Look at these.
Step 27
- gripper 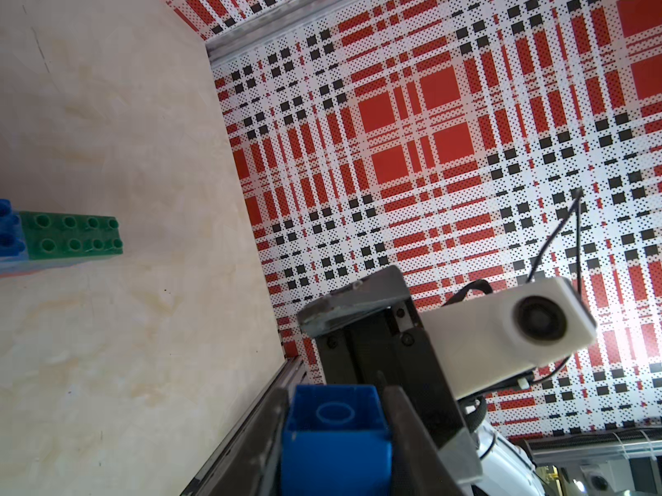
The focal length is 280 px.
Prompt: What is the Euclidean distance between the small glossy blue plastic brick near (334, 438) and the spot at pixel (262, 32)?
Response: ~79.1 centimetres

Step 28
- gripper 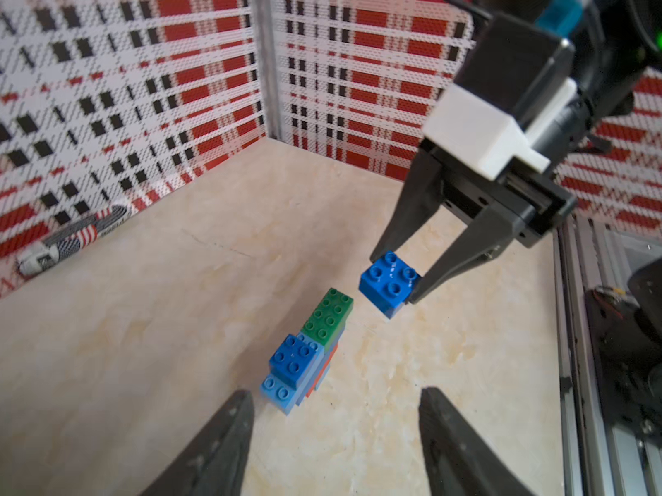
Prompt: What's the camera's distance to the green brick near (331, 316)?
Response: Its depth is about 30.4 centimetres.

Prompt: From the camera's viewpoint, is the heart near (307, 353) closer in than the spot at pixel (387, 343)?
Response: Yes.

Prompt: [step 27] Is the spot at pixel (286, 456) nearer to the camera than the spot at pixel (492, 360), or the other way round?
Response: The spot at pixel (286, 456) is the nearer one.

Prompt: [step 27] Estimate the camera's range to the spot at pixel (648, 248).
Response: Roughly 54.3 centimetres from the viewpoint.

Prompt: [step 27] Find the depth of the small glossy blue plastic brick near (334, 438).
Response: Close to 7.7 centimetres.

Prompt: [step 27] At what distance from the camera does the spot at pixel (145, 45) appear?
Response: Around 44.1 centimetres.

